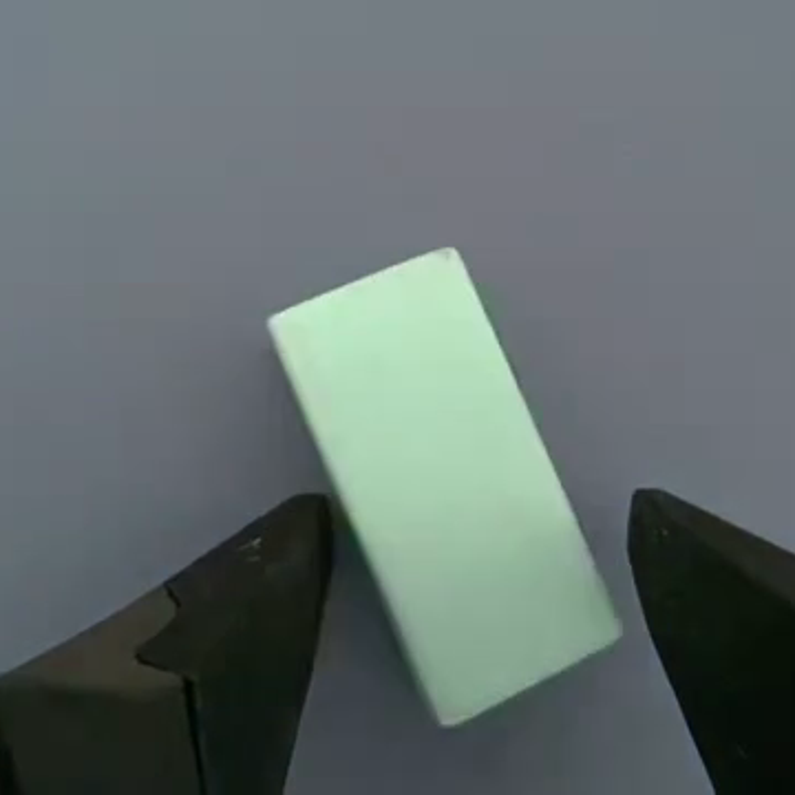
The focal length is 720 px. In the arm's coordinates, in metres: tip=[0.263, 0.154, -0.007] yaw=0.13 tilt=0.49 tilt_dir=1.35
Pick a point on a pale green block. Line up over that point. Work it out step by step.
Pale green block: at (444, 473)
Where the gripper would land: (474, 529)
Offset right in the picture ≈ -0.008 m
Offset up in the picture ≈ 0.008 m
Picture right, in the arm's axes = (cos(yaw), sin(yaw)) = (cos(0.13), sin(0.13)) = (0.992, 0.130)
Picture up, in the arm's axes = (-sin(yaw), cos(yaw)) = (-0.130, 0.992)
Move = offset right * picture right + offset up * picture up = -0.008 * (0.992, 0.130) + 0.008 * (-0.130, 0.992) = (-0.009, 0.007) m
New position = tip + move = (0.263, 0.154) + (-0.009, 0.007) = (0.254, 0.161) m
Length of the move = sqrt((-0.009)^2 + 0.007^2) = 0.011 m
Lined up to begin with (within 0.02 m)? 0.011 < 0.02, so yes
